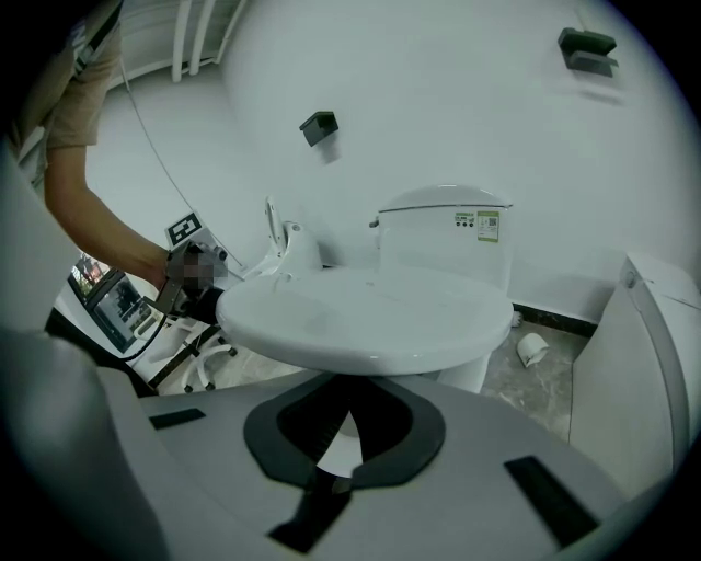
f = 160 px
Input: What's the camera depth reading for the spot at (x=385, y=245)? Answer in mm. Format: JSON
Output: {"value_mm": 524}
Input: Work out whether the sticker at (x=490, y=227) or the spot at (x=266, y=192) is the more distant one. Format: JSON
Output: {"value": "spot at (x=266, y=192)"}
Input: What's the as-the-crow-flies distance from the spot at (x=206, y=266) to the sticker at (x=490, y=227)? Answer in mm. Format: JSON
Output: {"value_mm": 548}
Input: What is the depth separation between the spot at (x=418, y=171) and the spot at (x=308, y=182), the farther of the two? Answer in mm. Format: JSON
Output: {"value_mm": 458}
